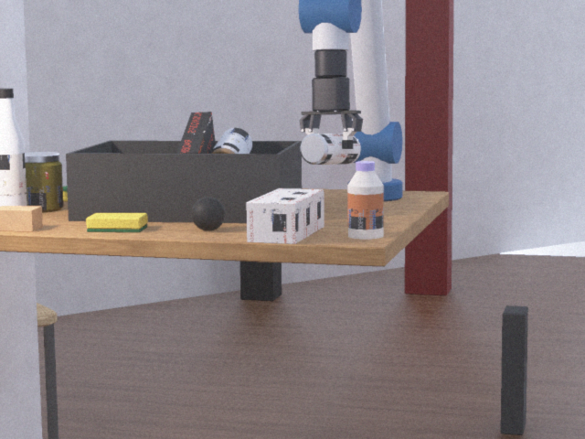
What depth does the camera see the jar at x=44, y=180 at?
2.28 m
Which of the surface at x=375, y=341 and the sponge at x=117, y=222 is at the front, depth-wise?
The sponge at x=117, y=222
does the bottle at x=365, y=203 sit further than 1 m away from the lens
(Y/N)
Y
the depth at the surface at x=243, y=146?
2.26 m
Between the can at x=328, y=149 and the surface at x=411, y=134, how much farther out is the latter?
3.38 m
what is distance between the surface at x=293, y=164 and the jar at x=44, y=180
0.46 m
